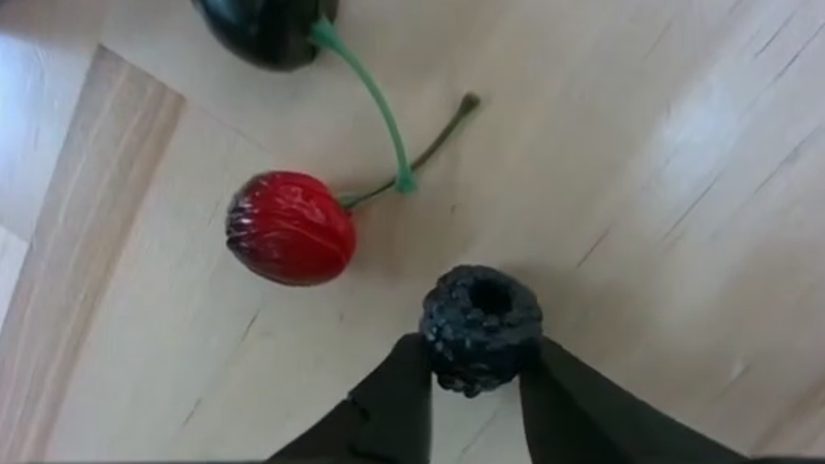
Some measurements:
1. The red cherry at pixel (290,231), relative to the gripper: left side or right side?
left
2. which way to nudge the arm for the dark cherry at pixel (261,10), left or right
left
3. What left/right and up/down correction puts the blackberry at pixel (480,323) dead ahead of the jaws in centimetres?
right 0.0, up 1.2
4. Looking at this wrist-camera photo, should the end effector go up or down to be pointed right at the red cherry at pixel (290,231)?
up
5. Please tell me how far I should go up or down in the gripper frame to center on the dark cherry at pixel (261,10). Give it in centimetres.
up 6.7
